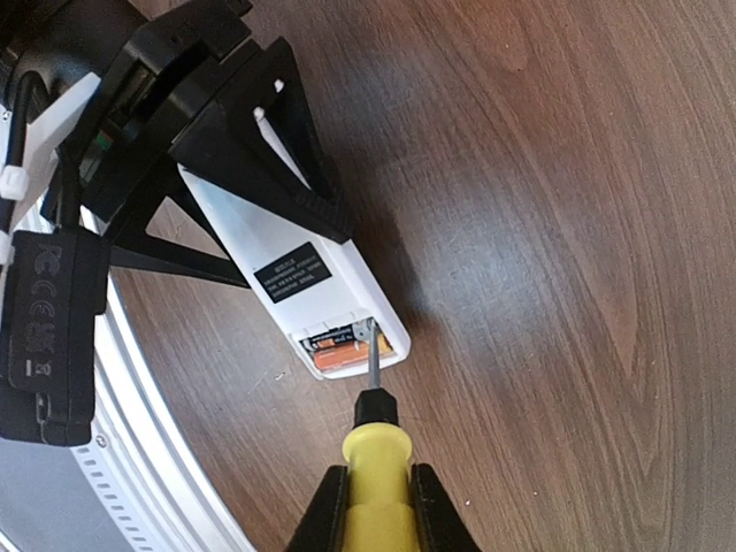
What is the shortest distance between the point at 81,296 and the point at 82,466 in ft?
0.91

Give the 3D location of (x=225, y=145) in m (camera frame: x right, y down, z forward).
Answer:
(-0.038, -0.033, 0.092)

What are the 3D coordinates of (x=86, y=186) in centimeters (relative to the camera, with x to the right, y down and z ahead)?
(-9.5, -2.9, 10.2)

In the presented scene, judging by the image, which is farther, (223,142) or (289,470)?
(289,470)

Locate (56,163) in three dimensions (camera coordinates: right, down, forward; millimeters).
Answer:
(-103, -36, 94)

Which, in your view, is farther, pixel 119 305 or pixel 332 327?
pixel 119 305

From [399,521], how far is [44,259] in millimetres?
94

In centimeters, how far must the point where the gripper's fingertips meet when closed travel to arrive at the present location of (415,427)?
11.5

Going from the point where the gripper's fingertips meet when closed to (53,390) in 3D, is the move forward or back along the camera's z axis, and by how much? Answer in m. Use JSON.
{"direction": "back", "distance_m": 0.032}

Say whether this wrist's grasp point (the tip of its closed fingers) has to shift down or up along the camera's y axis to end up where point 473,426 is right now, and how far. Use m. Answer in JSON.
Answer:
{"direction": "down", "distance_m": 0.029}

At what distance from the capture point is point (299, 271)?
158mm

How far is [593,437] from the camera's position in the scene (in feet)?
0.63

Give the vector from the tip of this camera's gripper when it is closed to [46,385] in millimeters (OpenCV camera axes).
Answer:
(-70, -31, -33)

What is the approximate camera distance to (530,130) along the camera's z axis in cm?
18.0

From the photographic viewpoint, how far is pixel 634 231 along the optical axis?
0.588 ft

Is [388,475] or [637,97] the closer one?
[388,475]

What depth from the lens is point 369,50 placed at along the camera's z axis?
183mm

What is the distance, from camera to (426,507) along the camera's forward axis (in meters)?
0.07

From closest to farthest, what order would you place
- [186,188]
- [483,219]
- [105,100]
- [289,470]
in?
1. [105,100]
2. [186,188]
3. [483,219]
4. [289,470]

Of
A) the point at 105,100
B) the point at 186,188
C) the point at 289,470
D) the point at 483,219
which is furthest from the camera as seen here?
the point at 289,470

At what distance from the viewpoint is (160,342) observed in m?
0.21

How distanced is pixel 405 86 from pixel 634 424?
0.774ft

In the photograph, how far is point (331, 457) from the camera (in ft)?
0.68

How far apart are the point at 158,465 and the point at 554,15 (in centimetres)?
37.9

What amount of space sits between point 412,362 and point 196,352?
12.4 cm

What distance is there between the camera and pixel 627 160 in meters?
0.18

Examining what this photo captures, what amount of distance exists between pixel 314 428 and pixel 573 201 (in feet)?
0.61
